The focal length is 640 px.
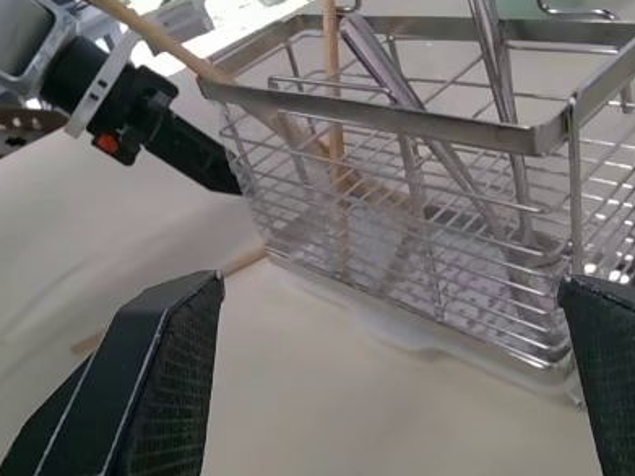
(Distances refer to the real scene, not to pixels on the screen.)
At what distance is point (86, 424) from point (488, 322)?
26.6 cm

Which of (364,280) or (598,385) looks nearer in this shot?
(598,385)

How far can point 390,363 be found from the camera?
325 millimetres

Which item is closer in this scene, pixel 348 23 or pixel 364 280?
pixel 348 23

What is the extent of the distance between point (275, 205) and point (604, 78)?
7.51 inches

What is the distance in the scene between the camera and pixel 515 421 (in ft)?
0.909

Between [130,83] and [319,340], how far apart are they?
7.58 inches

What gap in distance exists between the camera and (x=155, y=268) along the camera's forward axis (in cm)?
45.1

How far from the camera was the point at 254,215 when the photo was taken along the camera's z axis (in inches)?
14.85

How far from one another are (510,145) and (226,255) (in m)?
0.262

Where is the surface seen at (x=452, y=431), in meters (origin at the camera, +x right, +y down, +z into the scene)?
(0.059, 0.085, 0.282)

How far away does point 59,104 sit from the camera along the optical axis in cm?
38.6

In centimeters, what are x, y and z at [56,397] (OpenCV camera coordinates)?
(-2.7, 1.7, 6.5)

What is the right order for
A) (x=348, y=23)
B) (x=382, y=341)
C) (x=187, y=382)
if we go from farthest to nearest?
(x=382, y=341) → (x=348, y=23) → (x=187, y=382)

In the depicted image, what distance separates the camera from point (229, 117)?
0.329 metres

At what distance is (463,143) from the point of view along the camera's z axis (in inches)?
8.73

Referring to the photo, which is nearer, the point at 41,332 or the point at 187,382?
the point at 187,382

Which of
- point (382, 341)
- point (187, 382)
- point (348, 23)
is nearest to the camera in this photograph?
point (187, 382)

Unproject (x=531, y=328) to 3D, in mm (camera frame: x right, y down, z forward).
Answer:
(94, 40, 284)

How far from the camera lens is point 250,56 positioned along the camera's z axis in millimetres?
346

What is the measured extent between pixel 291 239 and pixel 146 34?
0.139 m

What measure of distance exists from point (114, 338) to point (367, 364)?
26.6 centimetres

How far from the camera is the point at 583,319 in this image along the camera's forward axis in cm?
9.7
